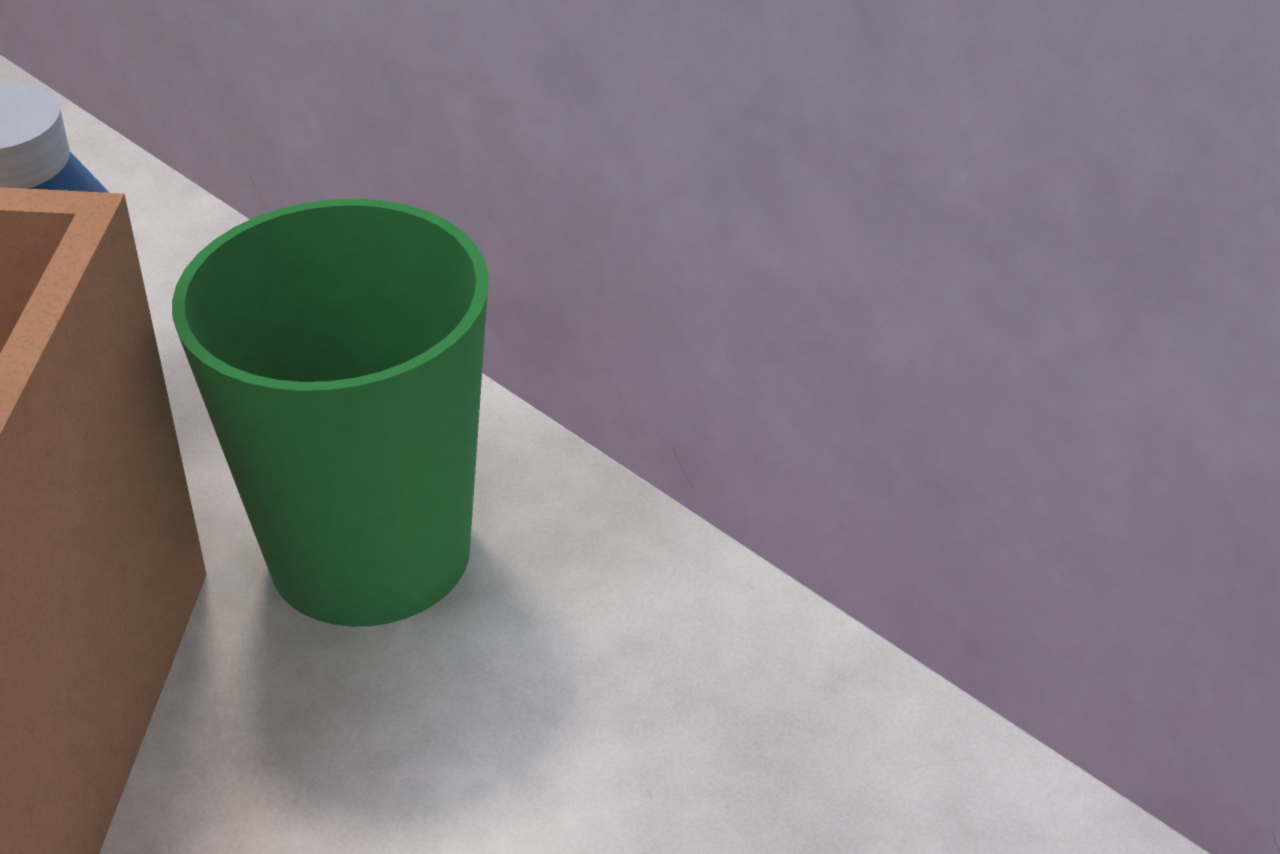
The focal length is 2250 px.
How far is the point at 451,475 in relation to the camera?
547 mm

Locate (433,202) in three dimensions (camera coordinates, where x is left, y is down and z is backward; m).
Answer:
(0.098, -0.107, -1.070)

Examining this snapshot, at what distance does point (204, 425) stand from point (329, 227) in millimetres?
96

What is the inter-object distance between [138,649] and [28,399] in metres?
0.097

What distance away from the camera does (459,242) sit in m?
0.546

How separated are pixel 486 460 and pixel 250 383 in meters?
0.120

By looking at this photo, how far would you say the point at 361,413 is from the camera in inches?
20.17

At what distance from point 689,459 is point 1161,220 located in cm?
32.6

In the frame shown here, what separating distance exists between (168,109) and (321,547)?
73.3 cm

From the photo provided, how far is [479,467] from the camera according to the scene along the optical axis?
2.017ft

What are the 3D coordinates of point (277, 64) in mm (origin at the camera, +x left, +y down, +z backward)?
(179, -179, -1116)

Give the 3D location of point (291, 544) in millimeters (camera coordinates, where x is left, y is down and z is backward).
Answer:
(85, 29, -551)

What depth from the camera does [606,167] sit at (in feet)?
3.123

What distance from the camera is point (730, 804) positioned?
1.716 ft

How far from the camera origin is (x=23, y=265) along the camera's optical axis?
0.514 m

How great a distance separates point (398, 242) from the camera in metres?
0.562

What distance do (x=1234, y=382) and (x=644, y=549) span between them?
256mm

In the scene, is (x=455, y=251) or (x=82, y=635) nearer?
(x=82, y=635)

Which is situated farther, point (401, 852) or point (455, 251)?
point (455, 251)

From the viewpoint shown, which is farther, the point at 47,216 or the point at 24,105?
the point at 24,105

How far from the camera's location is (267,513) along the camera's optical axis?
0.546 metres
